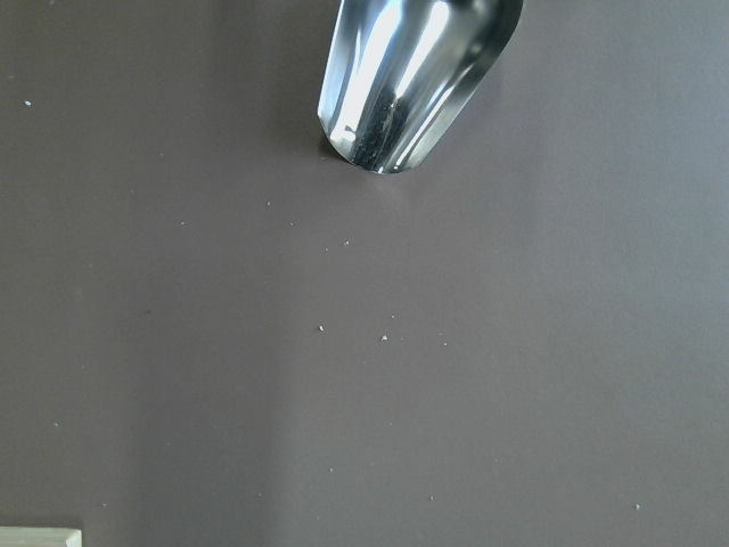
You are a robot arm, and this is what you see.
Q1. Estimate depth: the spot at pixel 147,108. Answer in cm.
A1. 32.2 cm

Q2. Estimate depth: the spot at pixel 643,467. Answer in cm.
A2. 32.9 cm

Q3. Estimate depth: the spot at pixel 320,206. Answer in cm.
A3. 32.4 cm

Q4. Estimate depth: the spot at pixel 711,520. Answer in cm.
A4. 33.0 cm

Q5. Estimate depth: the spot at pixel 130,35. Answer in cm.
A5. 32.2 cm

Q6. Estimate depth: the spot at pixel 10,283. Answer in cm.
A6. 31.9 cm

